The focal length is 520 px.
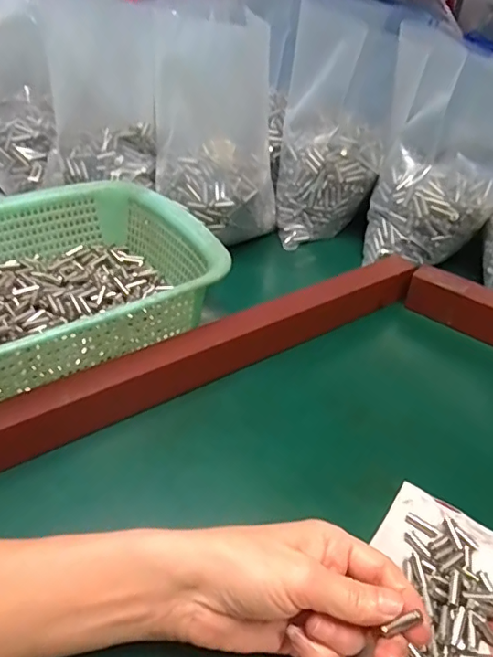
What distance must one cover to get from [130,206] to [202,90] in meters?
0.136

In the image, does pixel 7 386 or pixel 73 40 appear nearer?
pixel 7 386

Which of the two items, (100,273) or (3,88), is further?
(3,88)

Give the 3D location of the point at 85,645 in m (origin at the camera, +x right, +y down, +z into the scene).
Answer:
(-0.076, 0.149, 0.235)

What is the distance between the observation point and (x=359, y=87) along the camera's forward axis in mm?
573

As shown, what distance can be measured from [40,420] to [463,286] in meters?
0.364

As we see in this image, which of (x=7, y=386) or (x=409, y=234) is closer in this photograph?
(x=7, y=386)

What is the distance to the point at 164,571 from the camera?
234mm

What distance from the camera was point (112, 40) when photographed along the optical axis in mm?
529

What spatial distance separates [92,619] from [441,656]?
176 millimetres

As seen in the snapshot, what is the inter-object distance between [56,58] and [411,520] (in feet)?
1.632

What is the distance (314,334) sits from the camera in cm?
46.4

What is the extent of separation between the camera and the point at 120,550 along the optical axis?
0.790ft

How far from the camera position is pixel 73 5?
19.28 inches

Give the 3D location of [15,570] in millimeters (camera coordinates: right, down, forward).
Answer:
(-107, 112, 234)

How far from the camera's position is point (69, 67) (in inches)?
20.02

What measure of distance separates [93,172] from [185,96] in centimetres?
11.9

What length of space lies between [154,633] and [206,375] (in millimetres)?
206

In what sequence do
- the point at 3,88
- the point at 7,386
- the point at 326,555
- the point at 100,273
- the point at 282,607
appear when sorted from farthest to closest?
1. the point at 3,88
2. the point at 100,273
3. the point at 7,386
4. the point at 326,555
5. the point at 282,607

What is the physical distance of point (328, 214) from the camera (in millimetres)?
570

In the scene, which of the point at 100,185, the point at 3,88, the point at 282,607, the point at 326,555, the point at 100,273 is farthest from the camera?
the point at 3,88

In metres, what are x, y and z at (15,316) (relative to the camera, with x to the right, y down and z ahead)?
(-0.180, -0.009, 0.407)

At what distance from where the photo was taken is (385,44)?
0.557 metres
